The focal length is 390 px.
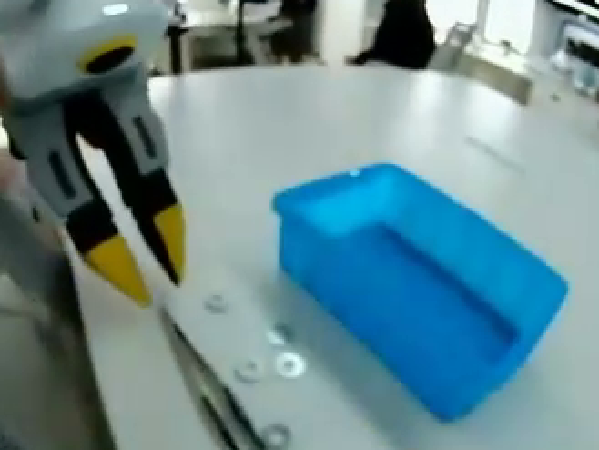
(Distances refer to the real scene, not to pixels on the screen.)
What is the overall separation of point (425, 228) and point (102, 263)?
226 millimetres

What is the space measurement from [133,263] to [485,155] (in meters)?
0.512

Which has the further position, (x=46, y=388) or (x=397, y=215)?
(x=397, y=215)

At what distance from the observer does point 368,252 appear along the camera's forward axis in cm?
28.5

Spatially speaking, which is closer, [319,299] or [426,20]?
[319,299]

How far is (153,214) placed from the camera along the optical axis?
20.6 cm

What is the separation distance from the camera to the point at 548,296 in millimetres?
212

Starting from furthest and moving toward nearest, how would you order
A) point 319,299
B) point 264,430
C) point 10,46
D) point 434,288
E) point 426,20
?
1. point 426,20
2. point 434,288
3. point 319,299
4. point 264,430
5. point 10,46

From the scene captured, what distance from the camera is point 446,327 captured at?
0.759 ft

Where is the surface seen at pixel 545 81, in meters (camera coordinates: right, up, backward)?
(1.711, 1.080, -2.176)

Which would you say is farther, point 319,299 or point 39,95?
point 319,299

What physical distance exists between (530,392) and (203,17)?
2.653 metres

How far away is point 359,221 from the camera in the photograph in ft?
0.998

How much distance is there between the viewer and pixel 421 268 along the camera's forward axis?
277 millimetres

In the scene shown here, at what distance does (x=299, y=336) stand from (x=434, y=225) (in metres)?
0.138

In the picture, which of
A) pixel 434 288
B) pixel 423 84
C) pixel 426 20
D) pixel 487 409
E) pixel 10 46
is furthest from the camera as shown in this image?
pixel 426 20

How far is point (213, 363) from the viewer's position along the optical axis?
7.62 inches

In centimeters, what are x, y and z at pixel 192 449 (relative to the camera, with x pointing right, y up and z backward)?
(-4.9, -10.2, -15.1)

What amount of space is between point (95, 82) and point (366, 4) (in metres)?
3.963

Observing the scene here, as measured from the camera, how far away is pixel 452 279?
10.62 inches

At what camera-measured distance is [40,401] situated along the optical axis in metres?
0.168

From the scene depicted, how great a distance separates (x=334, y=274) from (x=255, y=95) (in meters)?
0.478

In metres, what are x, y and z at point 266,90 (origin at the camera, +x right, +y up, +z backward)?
(-0.053, 0.241, -0.655)
